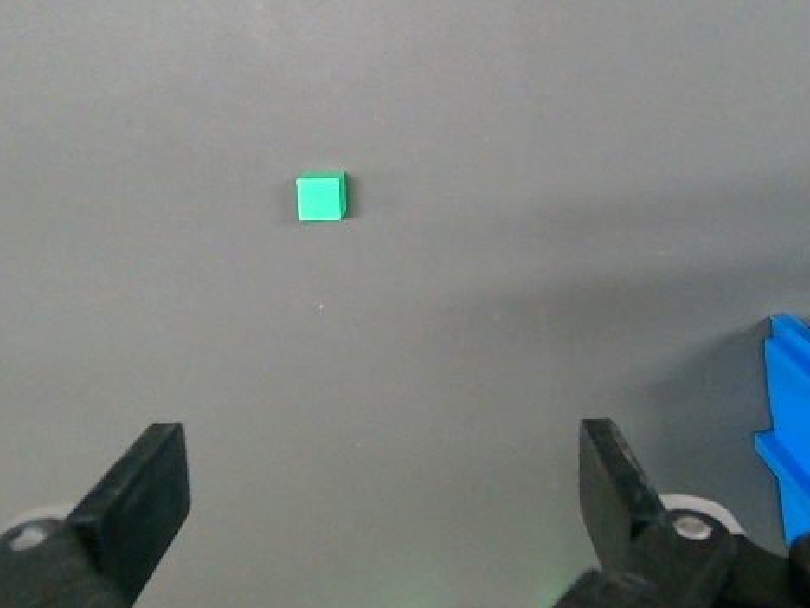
gripper aperture needed for the green cube at (x=321, y=191)?
1) 6 cm
2) 4 cm
2)

